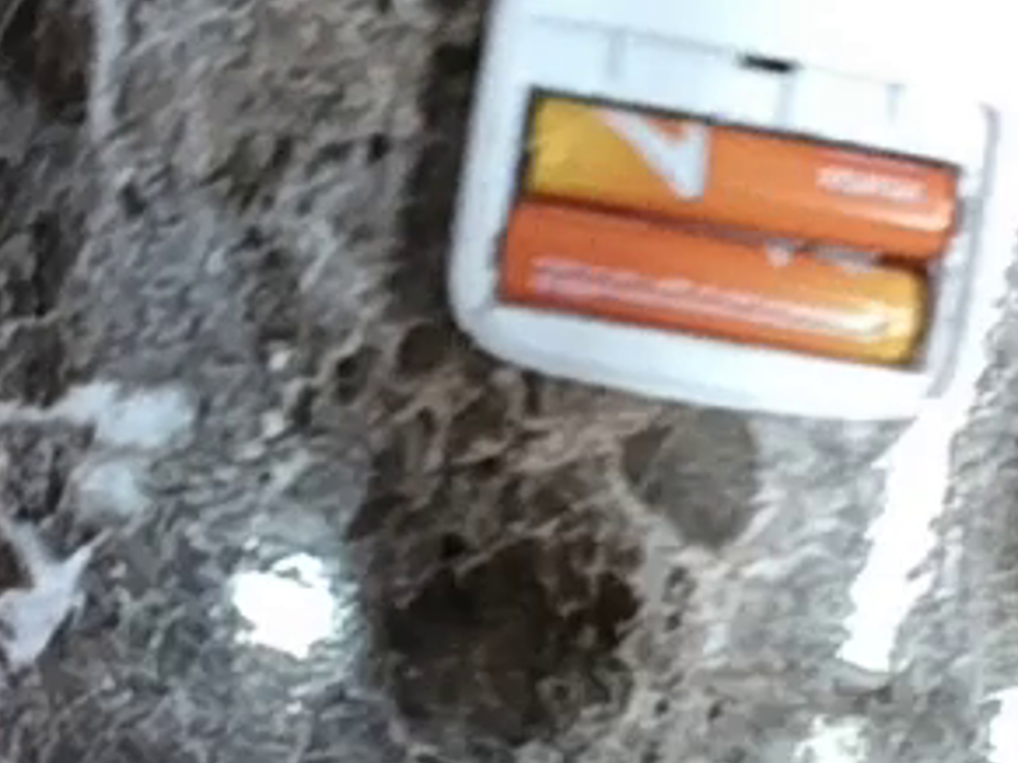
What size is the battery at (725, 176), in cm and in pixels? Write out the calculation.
Actual size ~ 4.4 cm
Endpoints: (530, 143), (958, 216)
Apparent size = sqrt((958 - 530)**2 + (216 - 143)**2) = 434 px
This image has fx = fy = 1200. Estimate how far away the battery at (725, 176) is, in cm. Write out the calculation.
Distance = focal length * actual size / apparent size = 1200 * 4.4 / 434 = 12.2 cm
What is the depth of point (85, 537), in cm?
13.4
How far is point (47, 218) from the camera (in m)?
0.130
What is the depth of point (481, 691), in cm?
13.6
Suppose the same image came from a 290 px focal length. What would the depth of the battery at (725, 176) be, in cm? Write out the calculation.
Distance = focal length * actual size / apparent size = 290 * 4.4 / 434 = 2.9 cm
